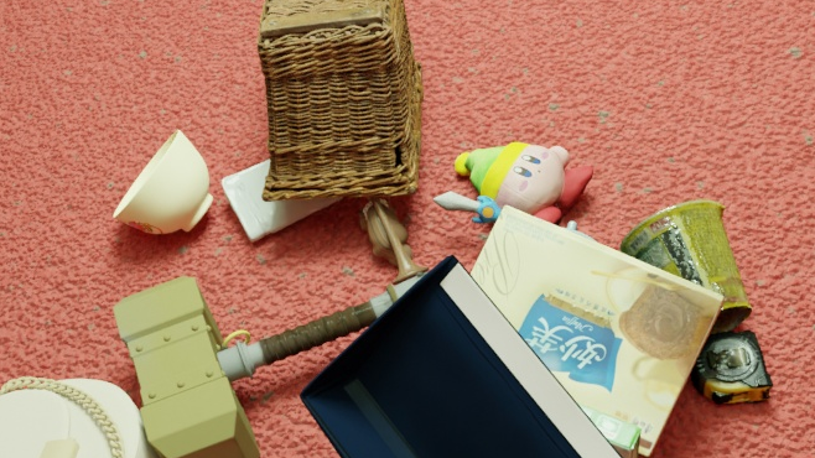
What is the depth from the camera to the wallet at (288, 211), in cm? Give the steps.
Edge pixels: (250, 241), (337, 197)
Physical size across the line of sight ≈ 10.6 cm
Size in pixels = √((337 − 250)² + (241 − 197)²) = 97 px
Focal length ≈ 1140 px
Depth = focal length × physical size ÷ size in pixels = 1140 × 10.6 ÷ 97 = 124.6 cm
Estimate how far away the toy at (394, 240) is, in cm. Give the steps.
Edge pixels: (370, 199), (407, 279)
Physical size across the line of sight ≈ 9.0 cm
Size in pixels = √((407 − 370)² + (279 − 199)²) = 88 px
Depth = focal length × physical size ÷ size in pixels = 1140 × 9.0 ÷ 88 = 116.6 cm
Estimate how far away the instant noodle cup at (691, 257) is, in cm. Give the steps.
Edge pixels: (639, 222), (747, 317)
Physical size across the line of sight ≈ 13.3 cm
Size in pixels = √((747 − 639)² + (317 − 222)²) = 144 px
Depth = focal length × physical size ÷ size in pixels = 1140 × 13.3 ÷ 144 = 105.3 cm
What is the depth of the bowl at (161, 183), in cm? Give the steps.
Edge pixels: (185, 135), (119, 222)
Physical size across the line of sight ≈ 11.8 cm
Size in pixels = √((185 − 119)² + (222 − 135)²) = 109 px
Depth = focal length × physical size ÷ size in pixels = 1140 × 11.8 ÷ 109 = 123.4 cm
